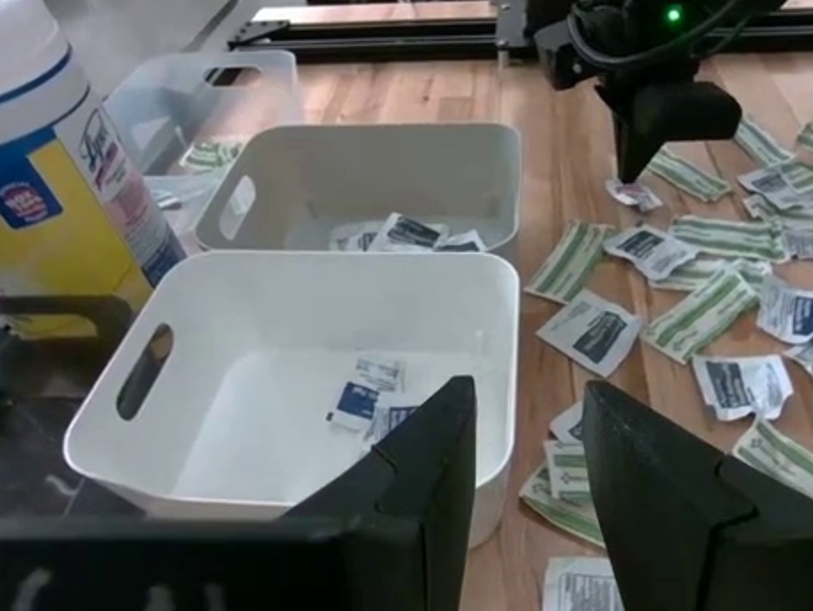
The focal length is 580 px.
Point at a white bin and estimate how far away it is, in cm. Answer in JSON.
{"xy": [323, 176], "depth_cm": 44.4}
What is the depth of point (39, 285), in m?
0.303
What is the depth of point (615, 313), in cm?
38.3
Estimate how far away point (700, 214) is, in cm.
45.3
